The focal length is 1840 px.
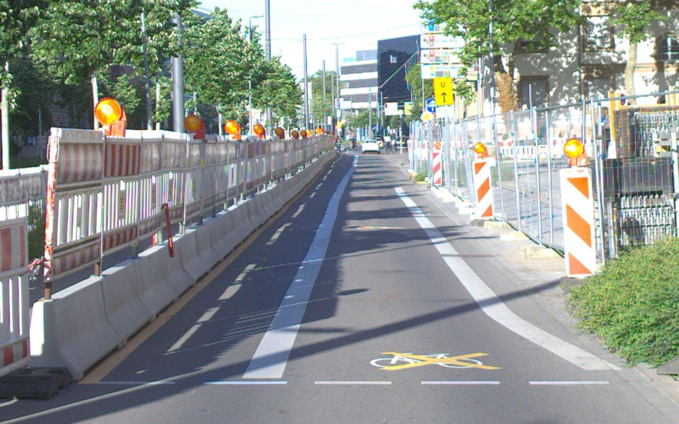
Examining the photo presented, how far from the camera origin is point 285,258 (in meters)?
24.4

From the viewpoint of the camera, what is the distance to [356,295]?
61.5ft

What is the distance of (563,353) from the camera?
13.5 metres

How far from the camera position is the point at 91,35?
3556 centimetres

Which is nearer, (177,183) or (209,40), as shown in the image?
(177,183)

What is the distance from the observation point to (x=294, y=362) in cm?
1297

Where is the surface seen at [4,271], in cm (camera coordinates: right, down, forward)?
(-192, 34, 1062)

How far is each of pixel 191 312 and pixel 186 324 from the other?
1072 mm

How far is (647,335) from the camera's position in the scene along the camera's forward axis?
13053 mm

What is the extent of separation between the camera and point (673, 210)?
71.7 ft

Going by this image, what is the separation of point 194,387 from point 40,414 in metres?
1.31

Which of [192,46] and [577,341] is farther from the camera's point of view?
[192,46]

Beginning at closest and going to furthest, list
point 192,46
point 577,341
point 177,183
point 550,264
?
point 577,341, point 177,183, point 550,264, point 192,46

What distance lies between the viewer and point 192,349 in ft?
45.4

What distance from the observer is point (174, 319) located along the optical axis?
16132mm

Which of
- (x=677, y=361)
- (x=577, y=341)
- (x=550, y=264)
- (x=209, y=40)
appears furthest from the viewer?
(x=209, y=40)

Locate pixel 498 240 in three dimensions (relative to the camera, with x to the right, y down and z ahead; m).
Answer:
(2.48, 0.45, 28.71)

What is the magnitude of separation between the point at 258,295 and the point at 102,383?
22.3 feet

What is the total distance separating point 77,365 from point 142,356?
1669 mm

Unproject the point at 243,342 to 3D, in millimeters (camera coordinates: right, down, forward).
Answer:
(-735, 1000, 14226)

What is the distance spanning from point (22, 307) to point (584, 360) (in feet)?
13.9

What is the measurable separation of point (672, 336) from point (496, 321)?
11.9 ft
